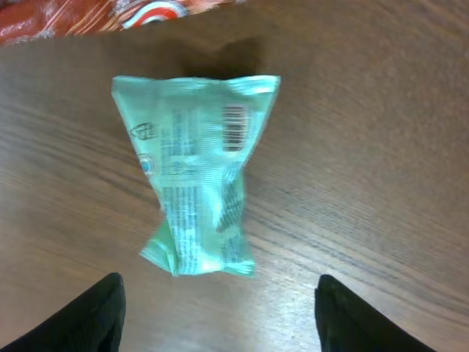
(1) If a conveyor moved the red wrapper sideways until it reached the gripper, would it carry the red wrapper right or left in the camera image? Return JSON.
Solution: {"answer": "right"}
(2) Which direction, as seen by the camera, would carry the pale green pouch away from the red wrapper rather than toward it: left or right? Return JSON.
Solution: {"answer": "right"}
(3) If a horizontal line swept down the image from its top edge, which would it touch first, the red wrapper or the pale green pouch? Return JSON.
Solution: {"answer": "the red wrapper"}
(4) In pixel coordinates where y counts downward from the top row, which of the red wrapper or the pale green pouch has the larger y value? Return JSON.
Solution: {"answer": "the pale green pouch"}
